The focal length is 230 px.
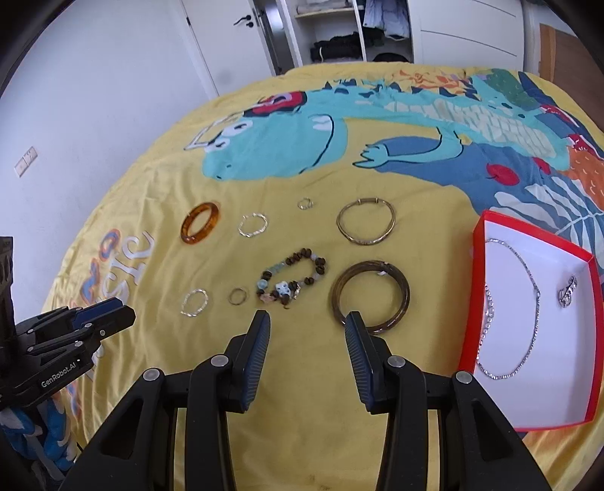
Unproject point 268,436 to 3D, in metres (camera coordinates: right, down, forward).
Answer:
(-0.034, 0.157, 0.157)

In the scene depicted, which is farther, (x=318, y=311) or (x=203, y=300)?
(x=203, y=300)

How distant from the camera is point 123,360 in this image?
21.9 cm

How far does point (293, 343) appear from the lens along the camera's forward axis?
0.21 meters

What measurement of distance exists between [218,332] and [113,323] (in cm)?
11.6

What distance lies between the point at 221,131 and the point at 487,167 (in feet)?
2.03

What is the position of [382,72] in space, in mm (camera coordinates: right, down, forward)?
(288, -703, 646)

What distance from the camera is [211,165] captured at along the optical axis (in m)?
0.42

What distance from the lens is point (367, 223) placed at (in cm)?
26.3

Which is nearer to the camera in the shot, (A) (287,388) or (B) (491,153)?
(A) (287,388)

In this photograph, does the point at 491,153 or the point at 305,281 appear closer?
the point at 305,281

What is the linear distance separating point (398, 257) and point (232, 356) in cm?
19.7

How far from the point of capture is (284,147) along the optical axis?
397 millimetres

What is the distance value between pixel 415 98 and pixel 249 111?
47.3cm

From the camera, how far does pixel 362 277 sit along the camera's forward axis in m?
0.23

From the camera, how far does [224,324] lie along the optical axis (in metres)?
0.23

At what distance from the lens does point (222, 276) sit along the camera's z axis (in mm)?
268

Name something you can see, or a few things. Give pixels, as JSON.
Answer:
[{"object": "beaded bracelet", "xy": [281, 293]}, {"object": "silver necklace", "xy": [536, 298]}, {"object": "red box", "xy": [536, 236]}, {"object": "dark brown bangle", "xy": [332, 297]}, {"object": "small silver charm", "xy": [566, 295]}, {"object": "thin gold bangle", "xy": [364, 242]}]
